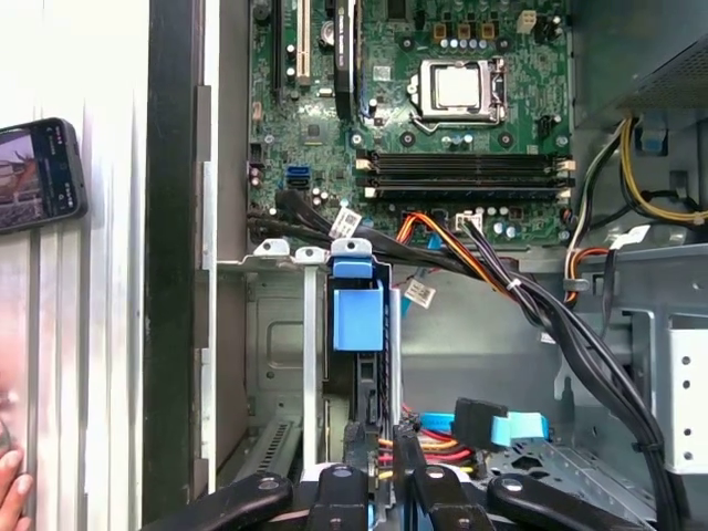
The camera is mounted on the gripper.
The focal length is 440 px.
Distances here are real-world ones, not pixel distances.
The spot at [235, 350] and the spot at [112, 403] are 12 cm apart.
The spot at [575, 436] appears at a camera distance of 33 cm.
In camera coordinates, the spot at [235, 350] has a depth of 30 cm.
Behind the spot at [198, 322], at a greater camera distance, sits the spot at [112, 403], by 17 cm.
Measured from the camera, the spot at [76, 287] sits behind the spot at [680, 39] by 11 cm.
The Euclidean distance from the spot at [633, 245] to the spot at [575, 436] measures 16 cm.
